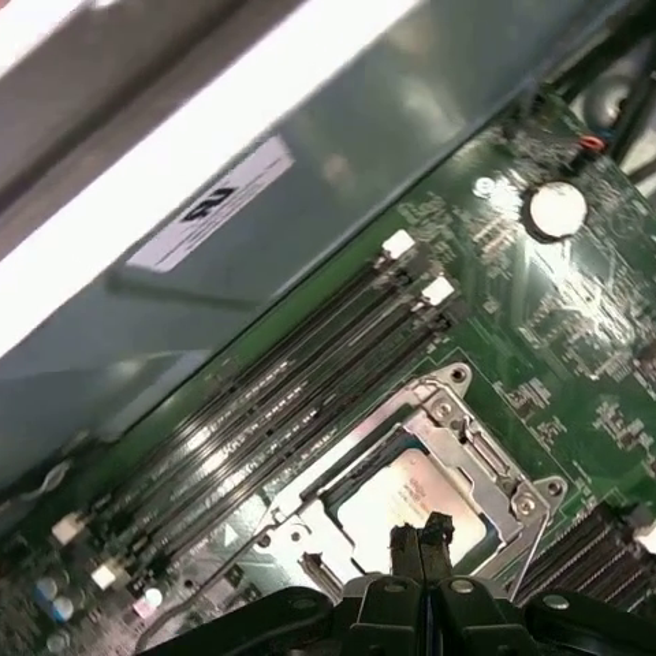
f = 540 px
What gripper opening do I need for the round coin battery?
2.5 cm
